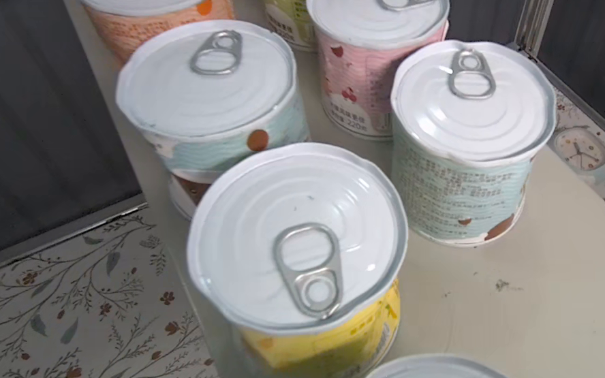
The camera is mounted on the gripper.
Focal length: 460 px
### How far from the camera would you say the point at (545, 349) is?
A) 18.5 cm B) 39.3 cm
A)

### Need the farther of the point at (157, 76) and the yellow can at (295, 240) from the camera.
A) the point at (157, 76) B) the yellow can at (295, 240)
A)

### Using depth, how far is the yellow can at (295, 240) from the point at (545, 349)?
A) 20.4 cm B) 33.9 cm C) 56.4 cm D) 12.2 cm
D)

